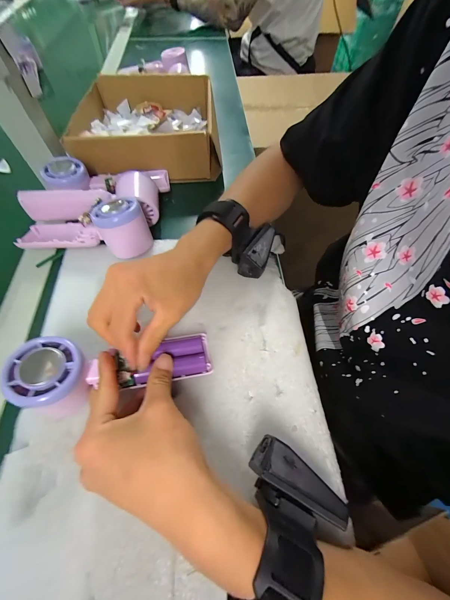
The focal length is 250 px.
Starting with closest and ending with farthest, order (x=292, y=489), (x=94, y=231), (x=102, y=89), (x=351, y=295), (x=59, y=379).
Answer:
(x=292, y=489) → (x=59, y=379) → (x=351, y=295) → (x=94, y=231) → (x=102, y=89)

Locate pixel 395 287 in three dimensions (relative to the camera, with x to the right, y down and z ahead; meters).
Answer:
(0.152, -0.011, 0.221)

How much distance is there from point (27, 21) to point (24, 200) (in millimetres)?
1368

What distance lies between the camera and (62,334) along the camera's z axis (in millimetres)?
267

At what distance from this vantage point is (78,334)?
0.271 metres

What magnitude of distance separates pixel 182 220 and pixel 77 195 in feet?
0.446

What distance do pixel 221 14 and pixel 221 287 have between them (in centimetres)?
97.5

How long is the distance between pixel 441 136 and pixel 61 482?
394mm

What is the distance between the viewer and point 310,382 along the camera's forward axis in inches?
9.59

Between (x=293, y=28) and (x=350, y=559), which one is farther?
(x=293, y=28)

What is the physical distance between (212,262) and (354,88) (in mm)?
213

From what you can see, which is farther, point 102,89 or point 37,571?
point 102,89

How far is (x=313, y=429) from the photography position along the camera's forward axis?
0.225m

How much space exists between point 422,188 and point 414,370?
145mm

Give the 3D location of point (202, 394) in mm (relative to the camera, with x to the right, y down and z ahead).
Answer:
(-21, 91, 240)

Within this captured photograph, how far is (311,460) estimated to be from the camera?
21.3 cm

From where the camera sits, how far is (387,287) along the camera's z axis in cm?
22.7

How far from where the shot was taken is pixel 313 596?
13.0 centimetres

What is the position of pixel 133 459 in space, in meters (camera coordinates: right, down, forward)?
(-0.056, 0.097, 0.152)

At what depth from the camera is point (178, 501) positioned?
5.60 inches

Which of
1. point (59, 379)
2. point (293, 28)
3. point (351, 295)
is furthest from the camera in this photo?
point (293, 28)

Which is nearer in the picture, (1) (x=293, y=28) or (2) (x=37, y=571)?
(2) (x=37, y=571)

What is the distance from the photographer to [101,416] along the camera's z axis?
0.572ft
